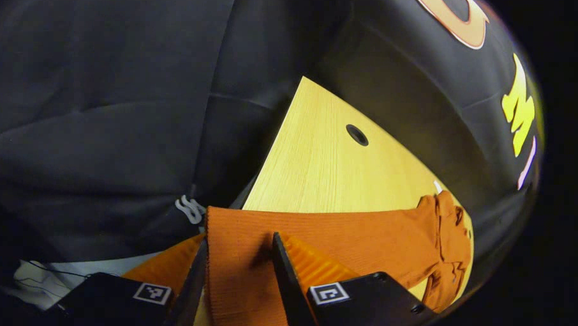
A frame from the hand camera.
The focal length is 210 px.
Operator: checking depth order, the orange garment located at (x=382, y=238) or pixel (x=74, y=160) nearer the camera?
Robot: orange garment located at (x=382, y=238)
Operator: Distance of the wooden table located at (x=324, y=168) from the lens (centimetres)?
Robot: 25.3
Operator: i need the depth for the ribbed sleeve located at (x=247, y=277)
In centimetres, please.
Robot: 11.3
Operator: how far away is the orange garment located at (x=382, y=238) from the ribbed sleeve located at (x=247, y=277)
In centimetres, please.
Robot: 16.4
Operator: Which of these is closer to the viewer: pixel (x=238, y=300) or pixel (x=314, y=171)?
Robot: pixel (x=238, y=300)
